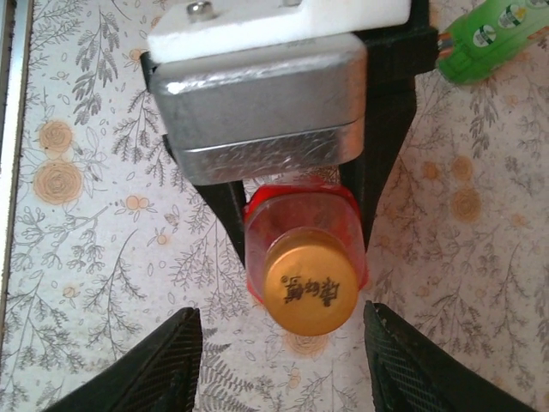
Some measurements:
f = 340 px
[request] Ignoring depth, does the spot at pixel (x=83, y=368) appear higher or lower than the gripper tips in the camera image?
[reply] In the camera image, the spot at pixel (x=83, y=368) appears lower than the gripper tips.
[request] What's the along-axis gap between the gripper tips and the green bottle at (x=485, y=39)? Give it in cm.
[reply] Something like 27.2 cm.
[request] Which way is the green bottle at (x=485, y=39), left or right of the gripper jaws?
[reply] Right, that's it.
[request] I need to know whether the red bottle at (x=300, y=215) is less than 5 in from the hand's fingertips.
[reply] yes
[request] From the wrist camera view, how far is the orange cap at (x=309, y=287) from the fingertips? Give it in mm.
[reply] 12 mm from the fingertips.
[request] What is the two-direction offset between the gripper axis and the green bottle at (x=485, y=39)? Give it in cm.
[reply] Move the gripper 19.0 cm to the right and 7.4 cm up.
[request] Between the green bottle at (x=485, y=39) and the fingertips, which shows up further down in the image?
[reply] The fingertips are further down in the image.
